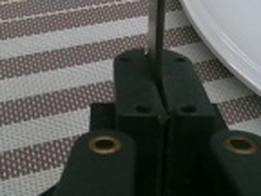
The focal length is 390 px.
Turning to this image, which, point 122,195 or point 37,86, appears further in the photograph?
point 37,86

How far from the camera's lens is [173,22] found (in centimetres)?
19.8

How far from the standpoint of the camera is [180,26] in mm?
198

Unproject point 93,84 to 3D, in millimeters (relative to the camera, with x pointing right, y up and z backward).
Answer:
(-17, 6, -174)

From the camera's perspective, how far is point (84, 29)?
19.0 cm

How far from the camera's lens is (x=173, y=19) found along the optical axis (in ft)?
0.655

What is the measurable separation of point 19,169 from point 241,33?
119 mm

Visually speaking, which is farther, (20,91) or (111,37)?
(111,37)

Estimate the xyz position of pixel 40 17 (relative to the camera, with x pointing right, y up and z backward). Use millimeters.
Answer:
(-45, 40, -192)

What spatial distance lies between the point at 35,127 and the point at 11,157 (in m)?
0.015

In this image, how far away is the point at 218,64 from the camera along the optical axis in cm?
18.7

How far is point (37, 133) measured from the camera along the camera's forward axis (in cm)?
15.9

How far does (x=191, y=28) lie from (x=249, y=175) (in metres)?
0.144

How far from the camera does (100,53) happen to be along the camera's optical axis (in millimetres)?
184

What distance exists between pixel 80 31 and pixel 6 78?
4.3cm

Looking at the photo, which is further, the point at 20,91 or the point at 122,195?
the point at 20,91

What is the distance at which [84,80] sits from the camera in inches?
6.87

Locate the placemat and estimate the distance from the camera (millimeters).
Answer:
[24, 24], 188 millimeters
